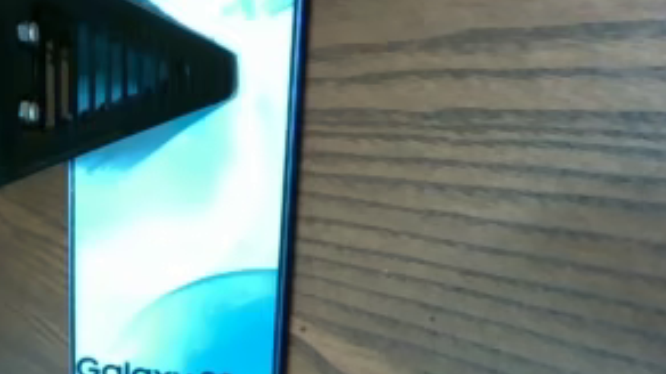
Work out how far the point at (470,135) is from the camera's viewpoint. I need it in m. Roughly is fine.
0.21m, roughly.
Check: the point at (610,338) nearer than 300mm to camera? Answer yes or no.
yes
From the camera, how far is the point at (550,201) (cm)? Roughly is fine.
The depth is 20cm.
